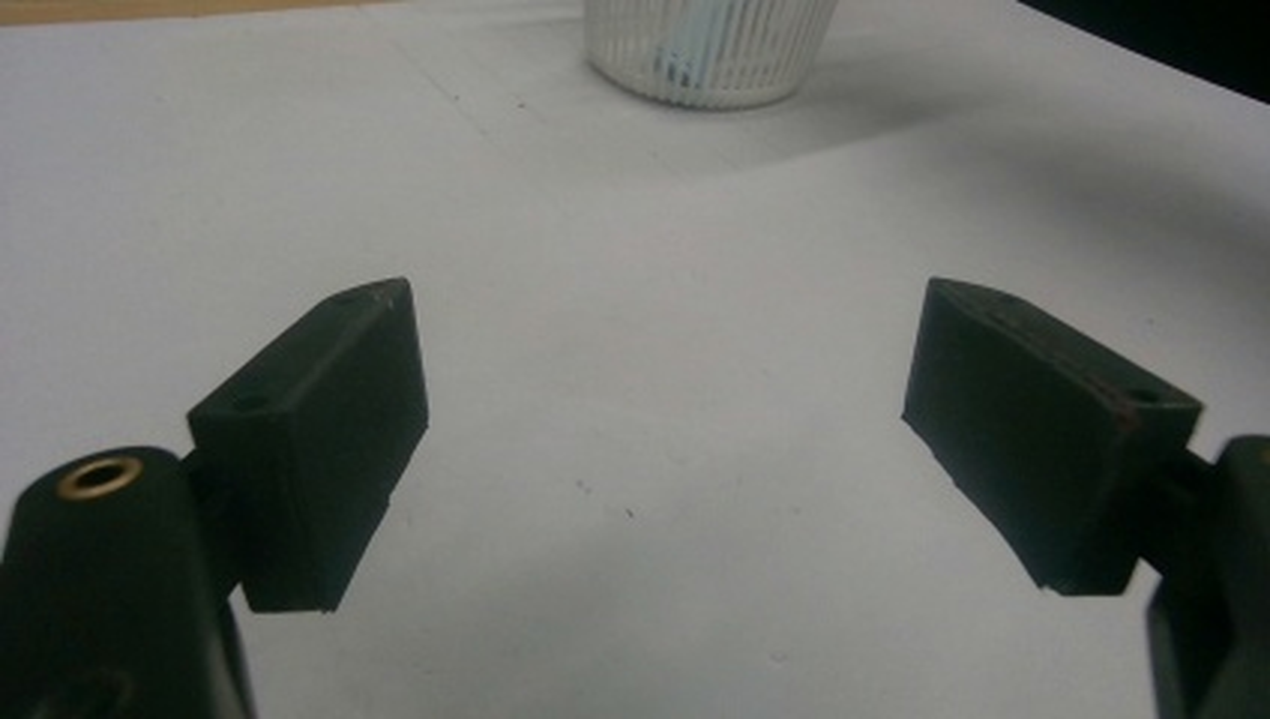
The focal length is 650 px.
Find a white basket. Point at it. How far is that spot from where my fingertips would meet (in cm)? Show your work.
Where the fingertips would meet: pixel (664, 331), depth ≈ 10.8 cm
White basket: pixel (702, 52), depth ≈ 30.2 cm
Ahead = object depth − fingertip depth = 30.2 − 10.8 = 19.4 cm
Right of the fingertips ≈ 2.6 cm
Down from the fingertips ≈ -13.9 cm
Distance = √(ahead² + right² + down²) = √(19.4² + 2.6² + (-13.9)²) = 24.0 cm
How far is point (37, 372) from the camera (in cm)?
16.5
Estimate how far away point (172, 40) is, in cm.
29.7
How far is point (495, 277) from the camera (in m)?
0.22
